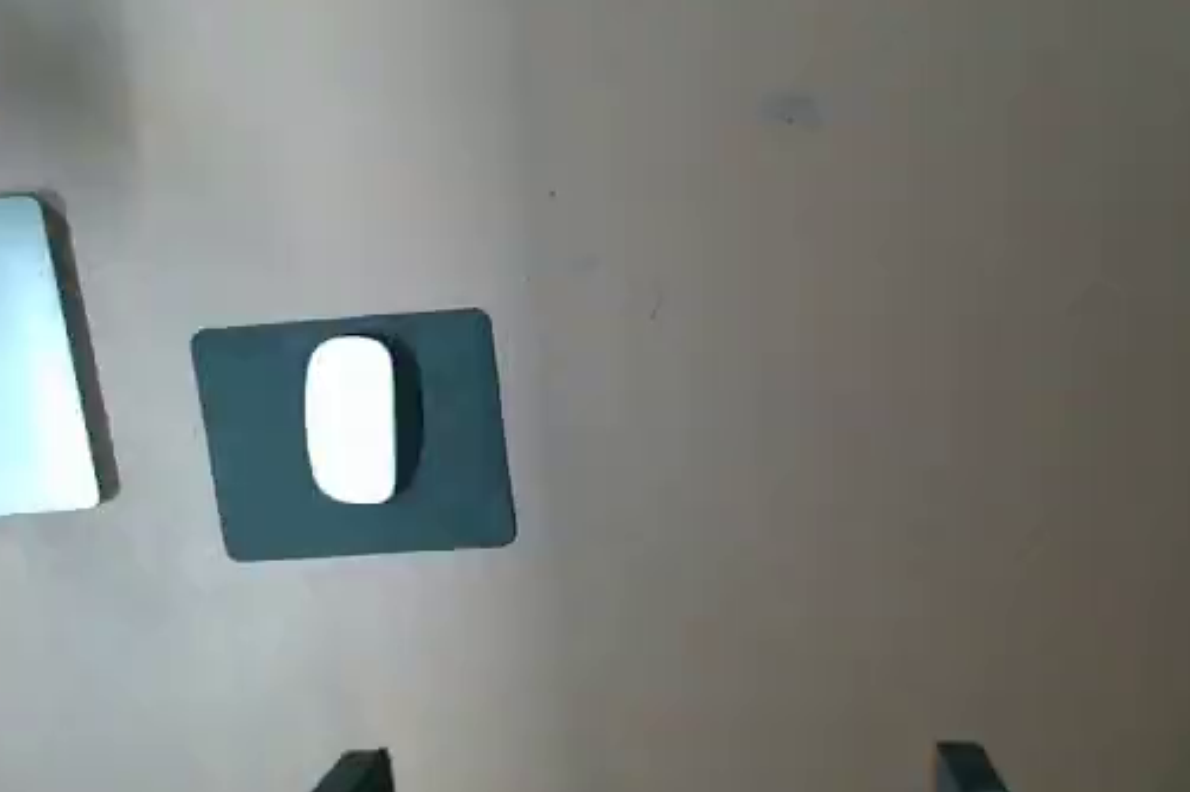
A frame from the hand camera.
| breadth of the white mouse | 62 mm |
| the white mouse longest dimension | 110 mm |
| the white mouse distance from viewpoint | 598 mm |
